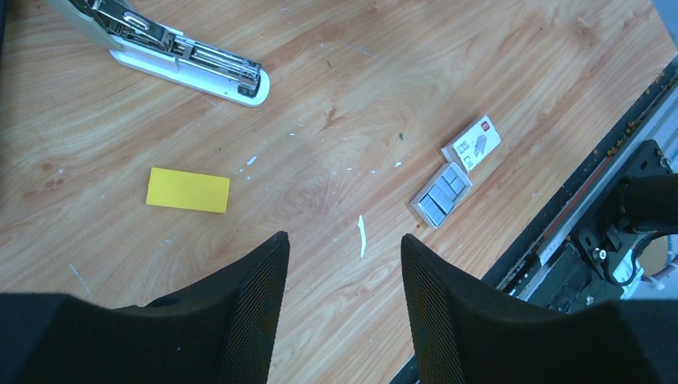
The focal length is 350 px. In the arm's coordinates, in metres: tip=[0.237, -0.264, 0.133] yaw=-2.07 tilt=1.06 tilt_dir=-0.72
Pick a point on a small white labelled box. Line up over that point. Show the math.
Small white labelled box: at (473, 142)
Spot straight below the gripper: (286, 241)
Error right in the image ≈ 0.165 m
Error up in the image ≈ 0.094 m
Image right, in the arm's axes = (cos(yaw), sin(yaw)) = (cos(-2.07), sin(-2.07)) = (-0.479, -0.878)
Image up, in the arm's axes = (-sin(yaw), cos(yaw)) = (0.878, -0.479)
Move = error right × image right + error up × image up = 0.165 × (-0.479, -0.878) + 0.094 × (0.878, -0.479) = (0.003, -0.190) m
New position = tip + move = (0.237, -0.264) + (0.003, -0.190) = (0.240, -0.454) m
Length of the move = √(0.003² + (-0.190)²) = 0.190 m
Lined up already (within 0.02 m)? 0.190 ≥ 0.02, so no
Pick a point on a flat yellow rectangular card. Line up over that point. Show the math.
Flat yellow rectangular card: at (188, 190)
Spot straight below the gripper: (286, 241)
Error right in the image ≈ -0.071 m
Error up in the image ≈ 0.032 m
Image right, in the arm's axes = (cos(yaw), sin(yaw)) = (cos(-2.07), sin(-2.07)) = (-0.479, -0.878)
Image up, in the arm's axes = (-sin(yaw), cos(yaw)) = (0.878, -0.479)
Move = error right × image right + error up × image up = -0.071 × (-0.479, -0.878) + 0.032 × (0.878, -0.479) = (0.062, 0.047) m
New position = tip + move = (0.237, -0.264) + (0.062, 0.047) = (0.299, -0.217) m
Length of the move = √(0.062² + 0.047²) = 0.078 m
Lined up already (within 0.02 m)? 0.078 ≥ 0.02, so no
